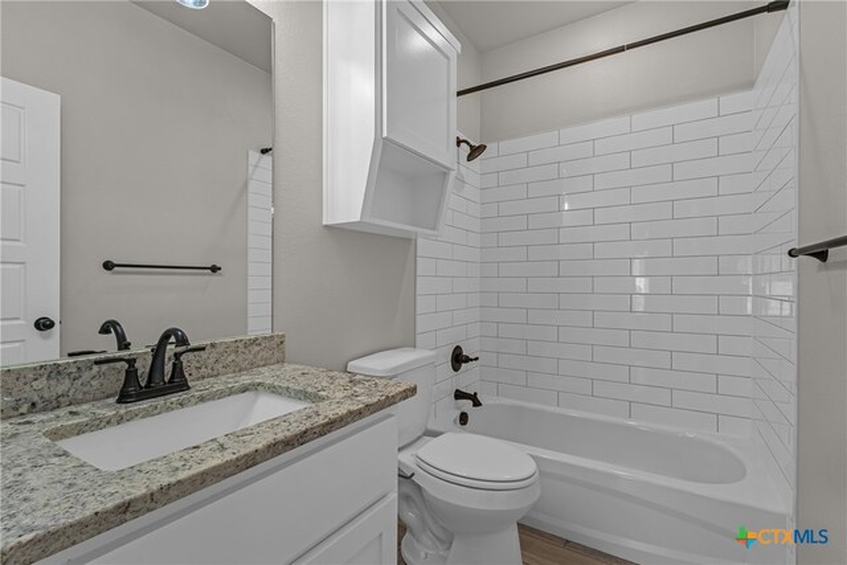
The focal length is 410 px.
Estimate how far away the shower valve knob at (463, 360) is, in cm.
247.7
